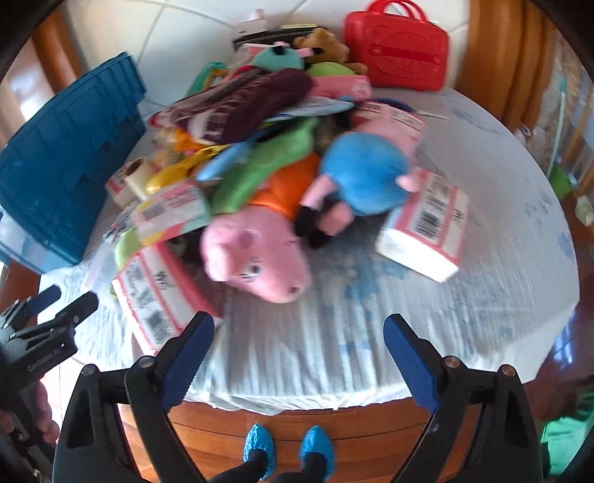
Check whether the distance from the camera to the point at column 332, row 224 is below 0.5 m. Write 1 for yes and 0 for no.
1
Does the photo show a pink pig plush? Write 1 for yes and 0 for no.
1
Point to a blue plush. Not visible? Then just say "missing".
column 366, row 178
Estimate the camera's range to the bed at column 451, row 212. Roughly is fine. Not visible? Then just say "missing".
missing
